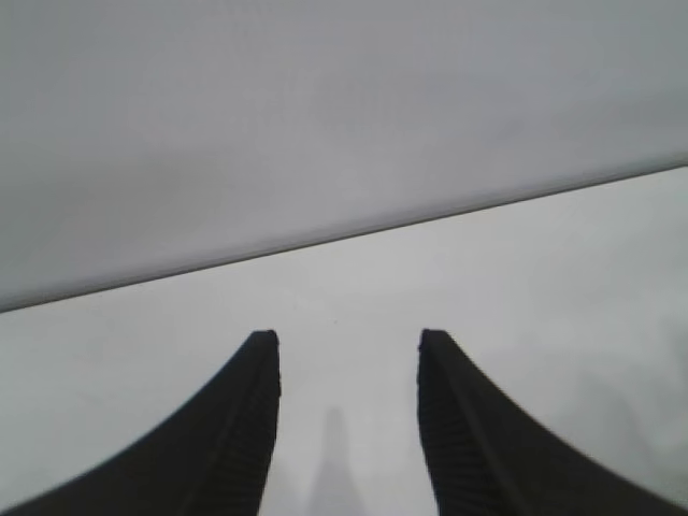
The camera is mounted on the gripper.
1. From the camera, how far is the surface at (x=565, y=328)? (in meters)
0.284m.
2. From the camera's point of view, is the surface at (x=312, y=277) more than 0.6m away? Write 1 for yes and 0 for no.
0
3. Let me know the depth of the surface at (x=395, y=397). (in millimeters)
259mm.
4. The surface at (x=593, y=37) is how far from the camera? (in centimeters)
25.0cm.
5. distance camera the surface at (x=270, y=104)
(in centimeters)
22.9cm.
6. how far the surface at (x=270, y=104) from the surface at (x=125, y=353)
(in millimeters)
132mm.
